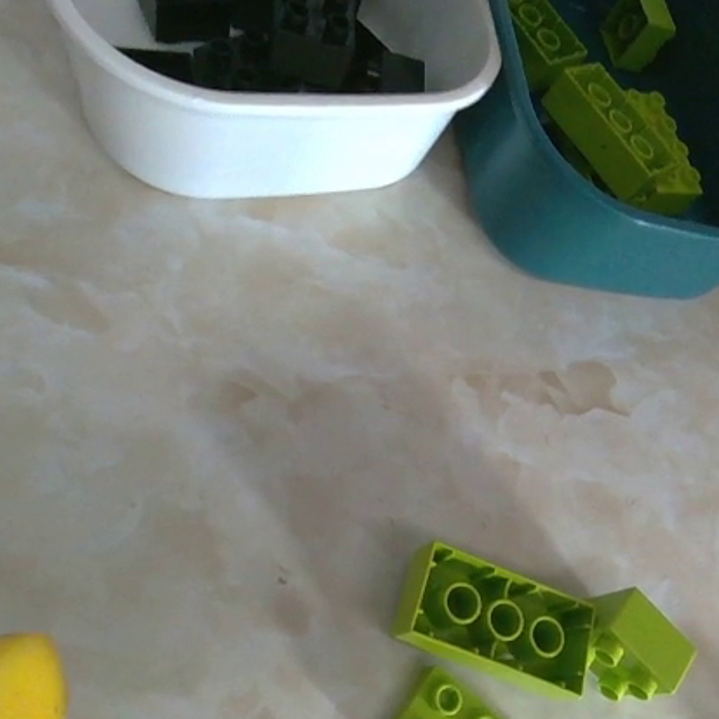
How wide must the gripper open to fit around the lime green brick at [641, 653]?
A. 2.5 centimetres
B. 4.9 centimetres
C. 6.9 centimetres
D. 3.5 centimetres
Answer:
D
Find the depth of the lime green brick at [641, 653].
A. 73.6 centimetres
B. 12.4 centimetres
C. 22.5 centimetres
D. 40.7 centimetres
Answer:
C
